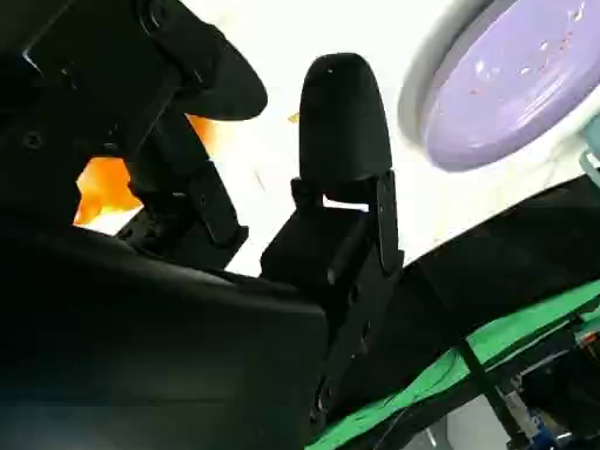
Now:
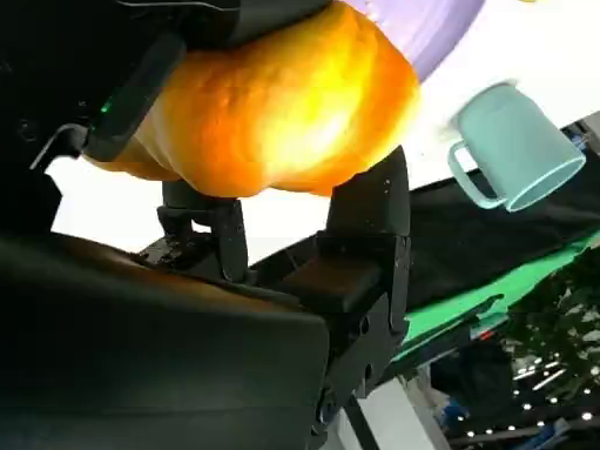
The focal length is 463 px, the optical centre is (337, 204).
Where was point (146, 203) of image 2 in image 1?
hidden
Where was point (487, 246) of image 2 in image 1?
[596, 244]
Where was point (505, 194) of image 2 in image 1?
out of view
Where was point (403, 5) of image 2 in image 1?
[566, 56]
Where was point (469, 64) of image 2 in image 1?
[598, 88]
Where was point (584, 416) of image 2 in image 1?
out of view
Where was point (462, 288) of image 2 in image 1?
[576, 282]
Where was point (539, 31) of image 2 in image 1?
out of view
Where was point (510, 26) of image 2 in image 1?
out of view
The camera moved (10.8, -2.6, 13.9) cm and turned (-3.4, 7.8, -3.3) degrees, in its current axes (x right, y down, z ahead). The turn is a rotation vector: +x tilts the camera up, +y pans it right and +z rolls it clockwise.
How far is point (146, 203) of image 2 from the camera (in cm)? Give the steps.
Match in image 1: hidden, so can't triangulate
Depth: about 29.4 cm
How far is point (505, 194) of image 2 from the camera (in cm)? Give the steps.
Match in image 1: out of view, so can't triangulate
Depth: about 38.6 cm
